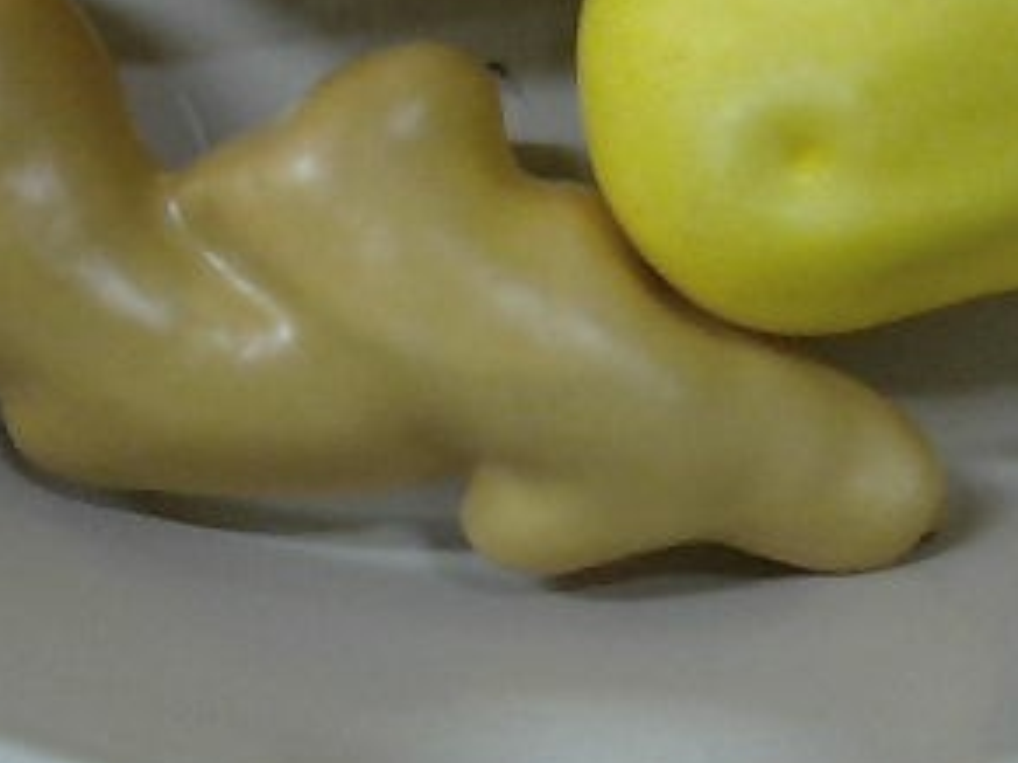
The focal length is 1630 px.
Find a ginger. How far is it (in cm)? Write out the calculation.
Pixel: (355, 299)
Endpoints: (258, 493), (401, 50)
Span in pixels = √((401 − 258)² + (493 − 50)²) = 466 px
Actual span ≈ 4.6 cm
Distance = focal length × actual span ÷ span in pixels = 1630 × 4.6 ÷ 466 = 16.1 cm
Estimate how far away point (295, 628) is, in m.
0.164
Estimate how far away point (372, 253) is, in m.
0.155
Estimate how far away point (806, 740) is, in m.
0.144
